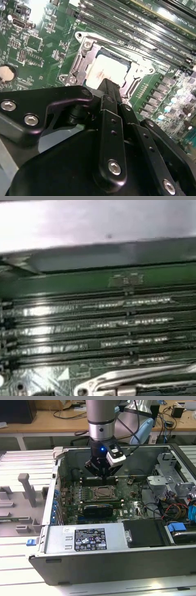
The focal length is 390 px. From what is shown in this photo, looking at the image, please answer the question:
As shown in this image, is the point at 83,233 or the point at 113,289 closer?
the point at 83,233

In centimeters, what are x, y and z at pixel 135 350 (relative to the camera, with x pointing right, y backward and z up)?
(1.9, -20.1, -2.8)

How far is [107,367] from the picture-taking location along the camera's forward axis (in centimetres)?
20.5

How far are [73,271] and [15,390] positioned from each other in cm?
6.9

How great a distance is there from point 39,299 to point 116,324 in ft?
0.136

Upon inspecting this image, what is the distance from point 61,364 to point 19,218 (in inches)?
6.26

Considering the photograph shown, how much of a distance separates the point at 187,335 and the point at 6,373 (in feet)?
0.314

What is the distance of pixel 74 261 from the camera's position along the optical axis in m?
0.199

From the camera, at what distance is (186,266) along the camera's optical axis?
7.83 inches

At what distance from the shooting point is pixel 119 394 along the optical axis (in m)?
0.199

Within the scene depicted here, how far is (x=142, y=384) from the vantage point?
0.199 metres

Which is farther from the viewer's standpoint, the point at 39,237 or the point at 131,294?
the point at 131,294

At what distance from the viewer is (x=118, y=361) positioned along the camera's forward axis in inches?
8.04

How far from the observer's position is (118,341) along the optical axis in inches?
8.01

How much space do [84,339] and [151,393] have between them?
0.045m

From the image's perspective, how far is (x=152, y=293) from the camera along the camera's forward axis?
201mm

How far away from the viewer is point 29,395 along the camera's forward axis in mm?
210

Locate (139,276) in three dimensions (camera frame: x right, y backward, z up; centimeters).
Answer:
(2.2, -20.2, 1.1)

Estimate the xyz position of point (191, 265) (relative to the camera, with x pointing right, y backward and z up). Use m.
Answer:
(0.049, -0.198, 0.017)

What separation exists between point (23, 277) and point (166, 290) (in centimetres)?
7.4

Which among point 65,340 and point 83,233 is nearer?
point 83,233
